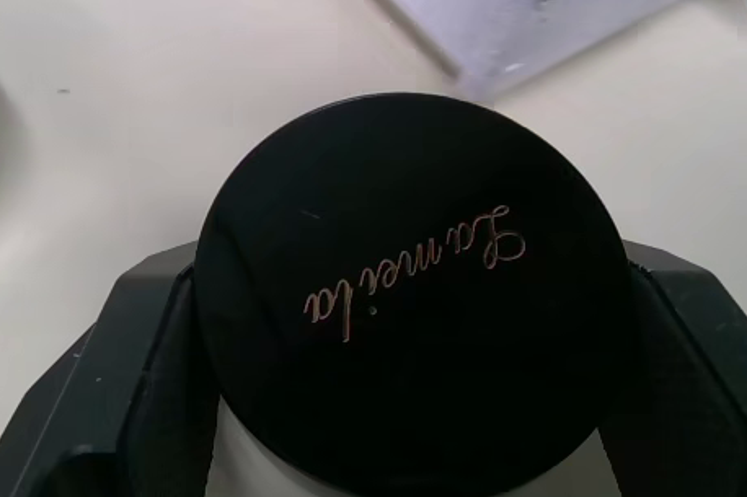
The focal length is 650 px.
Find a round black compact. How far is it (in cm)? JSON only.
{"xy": [415, 312], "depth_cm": 7.3}
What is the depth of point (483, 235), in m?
0.077
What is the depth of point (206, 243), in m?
0.075
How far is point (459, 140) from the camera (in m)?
0.082
